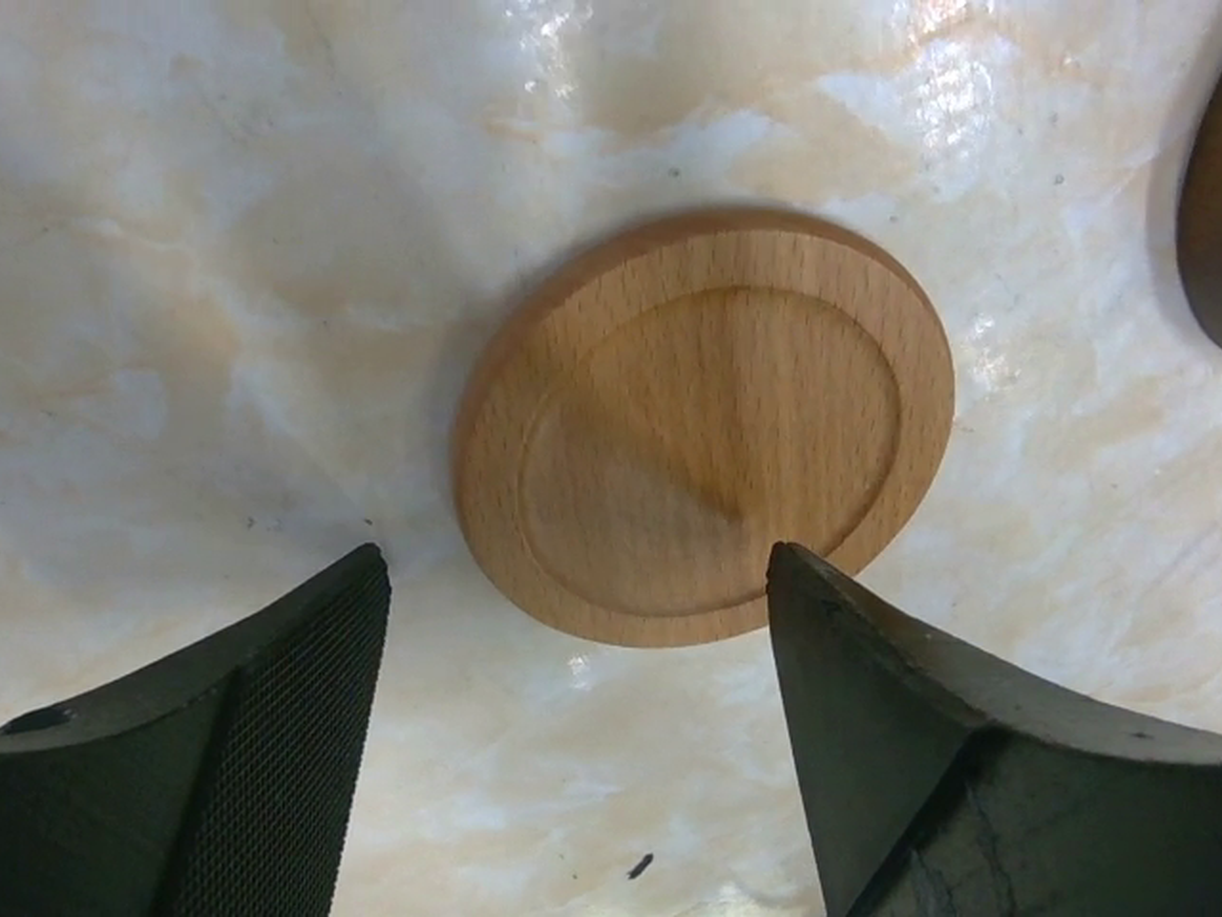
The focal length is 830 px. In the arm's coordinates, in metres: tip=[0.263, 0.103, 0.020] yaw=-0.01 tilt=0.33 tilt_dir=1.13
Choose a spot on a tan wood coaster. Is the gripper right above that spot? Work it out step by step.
Tan wood coaster: pixel (707, 419)
Where the gripper would land: (575, 557)
Error right in the image ≈ 0.022 m
Error up in the image ≈ 0.028 m
Image right, in the arm's axes = (cos(yaw), sin(yaw)) = (cos(-0.01), sin(-0.01)) = (1.000, -0.010)
Image up, in the arm's axes = (-sin(yaw), cos(yaw)) = (0.010, 1.000)
Move = error right × image right + error up × image up = 0.022 × (1.000, -0.010) + 0.028 × (0.010, 1.000) = (0.022, 0.028) m
Goal = tip + move = (0.263, 0.103) + (0.022, 0.028) = (0.285, 0.131) m
Distance to move = √(0.022² + 0.028²) = 0.036 m
Lined up (within 0.02 m)? 0.036 ≥ 0.02, so no
